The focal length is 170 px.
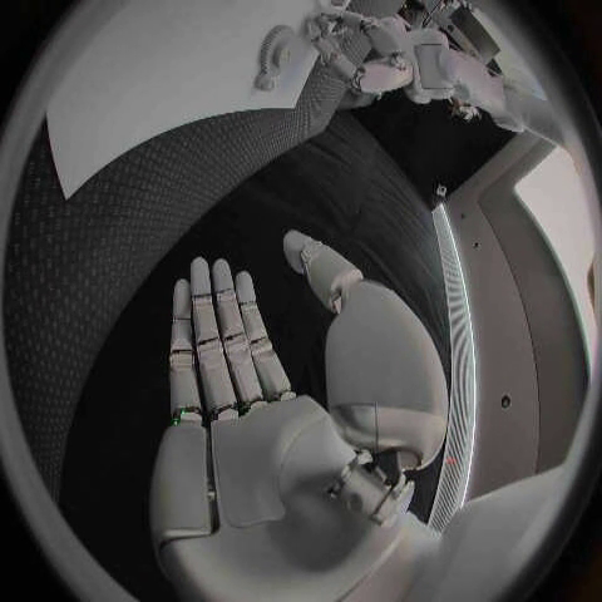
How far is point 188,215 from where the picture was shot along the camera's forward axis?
0.714ft

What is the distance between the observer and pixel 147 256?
6.84 inches

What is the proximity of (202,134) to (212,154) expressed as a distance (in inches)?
1.58

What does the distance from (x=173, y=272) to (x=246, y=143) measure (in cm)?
20.8

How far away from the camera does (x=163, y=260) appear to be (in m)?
0.21

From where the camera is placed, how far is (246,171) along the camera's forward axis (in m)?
0.30

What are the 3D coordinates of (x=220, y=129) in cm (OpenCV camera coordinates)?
(-9.7, -17.5, 16.1)

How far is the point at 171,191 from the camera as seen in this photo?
155 mm

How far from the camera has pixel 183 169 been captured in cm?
15.3

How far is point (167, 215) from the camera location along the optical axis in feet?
0.56

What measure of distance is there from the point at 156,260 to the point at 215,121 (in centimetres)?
17.3

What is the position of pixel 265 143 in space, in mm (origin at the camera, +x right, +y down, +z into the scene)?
(-64, -259, 288)

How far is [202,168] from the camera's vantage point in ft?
0.60

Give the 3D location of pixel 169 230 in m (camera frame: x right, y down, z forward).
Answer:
(-0.181, -0.081, 0.194)

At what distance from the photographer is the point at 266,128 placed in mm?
251
